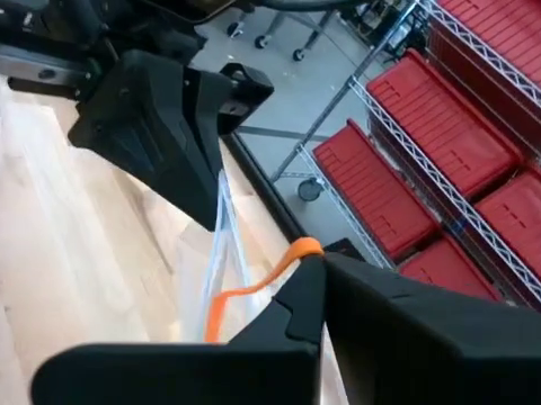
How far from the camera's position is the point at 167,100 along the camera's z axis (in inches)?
6.50

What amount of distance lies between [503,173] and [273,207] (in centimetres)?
91.3

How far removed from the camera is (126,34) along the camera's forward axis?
0.168 m

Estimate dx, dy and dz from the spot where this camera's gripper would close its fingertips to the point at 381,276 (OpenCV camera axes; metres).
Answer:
(0.009, -0.003, -0.031)

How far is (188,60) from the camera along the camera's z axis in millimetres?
199

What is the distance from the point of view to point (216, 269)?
0.174 metres

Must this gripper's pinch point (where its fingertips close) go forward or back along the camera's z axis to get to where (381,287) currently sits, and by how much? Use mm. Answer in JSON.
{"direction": "back", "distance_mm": 39}

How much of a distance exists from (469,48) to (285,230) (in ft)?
3.084

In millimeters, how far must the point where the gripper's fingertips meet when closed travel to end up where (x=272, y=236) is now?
376

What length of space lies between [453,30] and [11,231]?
3.935ft

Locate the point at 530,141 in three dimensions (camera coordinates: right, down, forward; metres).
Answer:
(0.772, -0.182, 1.044)

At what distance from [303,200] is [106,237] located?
5.394 feet

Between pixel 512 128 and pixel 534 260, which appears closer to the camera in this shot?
pixel 534 260

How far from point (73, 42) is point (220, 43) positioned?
2.935 metres

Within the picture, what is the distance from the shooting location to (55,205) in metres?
0.342

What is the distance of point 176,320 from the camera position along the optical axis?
33.1cm

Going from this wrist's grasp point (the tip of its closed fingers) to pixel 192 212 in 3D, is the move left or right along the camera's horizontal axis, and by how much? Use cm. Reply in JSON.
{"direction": "left", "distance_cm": 5.2}

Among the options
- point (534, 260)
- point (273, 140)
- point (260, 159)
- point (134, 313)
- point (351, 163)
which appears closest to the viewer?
point (134, 313)

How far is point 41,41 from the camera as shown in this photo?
0.477 feet

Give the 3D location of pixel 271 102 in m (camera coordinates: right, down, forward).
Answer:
(0.007, -0.720, 2.649)

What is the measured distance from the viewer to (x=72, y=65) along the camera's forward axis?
15.3 centimetres

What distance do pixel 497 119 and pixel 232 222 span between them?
4.008 feet

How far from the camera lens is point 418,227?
4.099 feet

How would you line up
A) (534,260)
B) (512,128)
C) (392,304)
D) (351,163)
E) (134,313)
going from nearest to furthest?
(392,304) < (134,313) < (534,260) < (512,128) < (351,163)

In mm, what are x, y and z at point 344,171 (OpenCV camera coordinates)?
(290, -121, 1419)

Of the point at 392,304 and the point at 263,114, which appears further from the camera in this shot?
the point at 263,114
